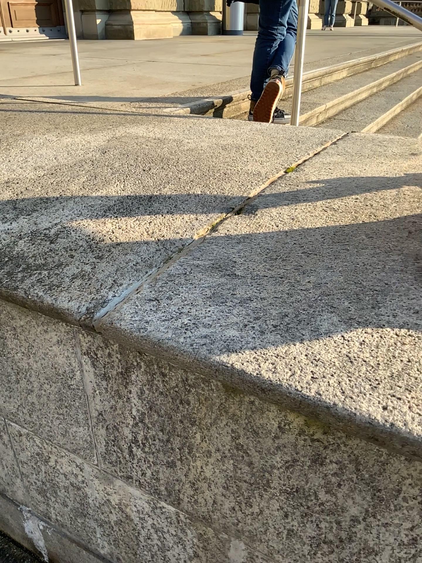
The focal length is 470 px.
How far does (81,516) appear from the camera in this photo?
1.31 m

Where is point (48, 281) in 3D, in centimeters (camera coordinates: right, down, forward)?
(-27, 1, 78)

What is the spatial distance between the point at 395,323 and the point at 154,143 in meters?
1.10

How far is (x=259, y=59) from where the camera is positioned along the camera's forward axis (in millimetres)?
2543

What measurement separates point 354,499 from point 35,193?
94cm

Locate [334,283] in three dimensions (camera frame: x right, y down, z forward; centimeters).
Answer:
(20, 1, 75)

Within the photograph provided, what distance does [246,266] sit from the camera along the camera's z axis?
0.81 m

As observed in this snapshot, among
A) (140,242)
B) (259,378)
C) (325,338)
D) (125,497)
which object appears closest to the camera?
(259,378)

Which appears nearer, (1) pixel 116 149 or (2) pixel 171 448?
(2) pixel 171 448

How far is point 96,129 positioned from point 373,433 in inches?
59.5

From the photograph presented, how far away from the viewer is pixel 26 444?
1275 millimetres

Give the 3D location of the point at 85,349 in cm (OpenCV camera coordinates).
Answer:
(-25, 15, 94)

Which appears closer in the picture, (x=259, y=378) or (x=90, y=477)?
(x=259, y=378)

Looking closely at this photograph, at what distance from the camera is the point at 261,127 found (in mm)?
1792

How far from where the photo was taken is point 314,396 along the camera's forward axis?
544mm

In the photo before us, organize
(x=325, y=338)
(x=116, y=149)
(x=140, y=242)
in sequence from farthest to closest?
(x=116, y=149) > (x=140, y=242) > (x=325, y=338)

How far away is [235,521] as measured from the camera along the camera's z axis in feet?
3.08

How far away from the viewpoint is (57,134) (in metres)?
1.65

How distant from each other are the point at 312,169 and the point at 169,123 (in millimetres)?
812

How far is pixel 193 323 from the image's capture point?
26.1 inches

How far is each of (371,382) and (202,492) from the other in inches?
21.6

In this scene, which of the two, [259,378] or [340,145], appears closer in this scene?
[259,378]

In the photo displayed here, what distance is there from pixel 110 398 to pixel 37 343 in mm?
207
